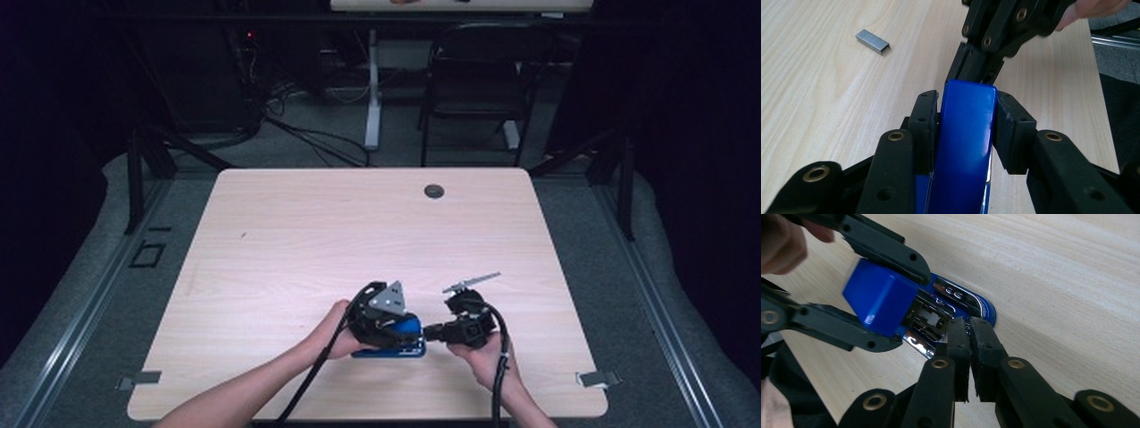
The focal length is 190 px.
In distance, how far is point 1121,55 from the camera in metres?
0.999

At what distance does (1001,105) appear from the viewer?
8.2 centimetres

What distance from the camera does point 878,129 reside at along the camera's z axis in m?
0.162

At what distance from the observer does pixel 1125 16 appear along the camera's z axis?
42.57 inches

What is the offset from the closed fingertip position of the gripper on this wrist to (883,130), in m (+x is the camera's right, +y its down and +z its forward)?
(-0.065, 0.018, 0.050)

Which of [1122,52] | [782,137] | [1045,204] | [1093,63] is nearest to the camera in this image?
[1045,204]

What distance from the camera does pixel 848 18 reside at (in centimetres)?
22.2

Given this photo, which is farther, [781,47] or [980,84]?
[781,47]

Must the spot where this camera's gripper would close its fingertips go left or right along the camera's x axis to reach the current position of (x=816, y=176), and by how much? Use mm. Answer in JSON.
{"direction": "left", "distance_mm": 49}

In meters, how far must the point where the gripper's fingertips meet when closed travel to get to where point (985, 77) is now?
0.025

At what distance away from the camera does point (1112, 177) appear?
6.3 cm

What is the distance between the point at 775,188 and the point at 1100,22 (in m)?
1.425

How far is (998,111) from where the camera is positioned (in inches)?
3.25

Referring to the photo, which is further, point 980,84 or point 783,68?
point 783,68

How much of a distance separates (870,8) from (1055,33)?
217 millimetres

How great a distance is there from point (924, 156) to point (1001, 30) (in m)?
0.072

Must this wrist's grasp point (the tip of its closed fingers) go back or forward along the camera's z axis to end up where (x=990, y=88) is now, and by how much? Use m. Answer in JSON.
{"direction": "back", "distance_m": 0.032}

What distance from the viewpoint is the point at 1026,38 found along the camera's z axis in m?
0.095

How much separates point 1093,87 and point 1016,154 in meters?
0.161

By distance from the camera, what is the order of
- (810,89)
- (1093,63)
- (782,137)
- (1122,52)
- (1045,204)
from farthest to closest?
1. (1122,52)
2. (1093,63)
3. (810,89)
4. (782,137)
5. (1045,204)

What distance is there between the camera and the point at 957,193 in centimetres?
7.2

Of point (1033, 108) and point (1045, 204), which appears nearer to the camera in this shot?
point (1045, 204)

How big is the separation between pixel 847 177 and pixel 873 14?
0.216 metres

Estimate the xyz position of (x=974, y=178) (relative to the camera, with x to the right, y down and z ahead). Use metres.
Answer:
(0.009, 0.027, 0.072)

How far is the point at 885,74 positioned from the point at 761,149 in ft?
0.375

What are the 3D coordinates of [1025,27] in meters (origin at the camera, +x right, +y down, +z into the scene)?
(0.034, -0.036, 0.088)

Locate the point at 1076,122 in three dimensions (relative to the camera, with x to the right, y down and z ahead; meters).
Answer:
(0.110, 0.014, 0.168)
